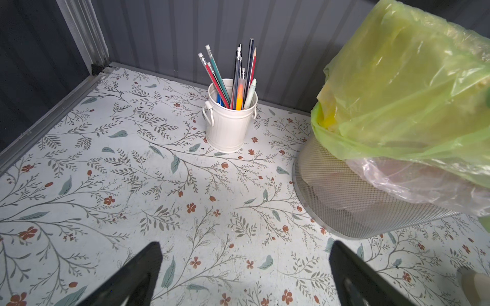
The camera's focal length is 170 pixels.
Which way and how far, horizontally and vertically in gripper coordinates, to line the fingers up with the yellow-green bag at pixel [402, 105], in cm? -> 13.5 cm right, 5.5 cm up
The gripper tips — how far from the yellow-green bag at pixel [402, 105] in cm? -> 17.0 cm
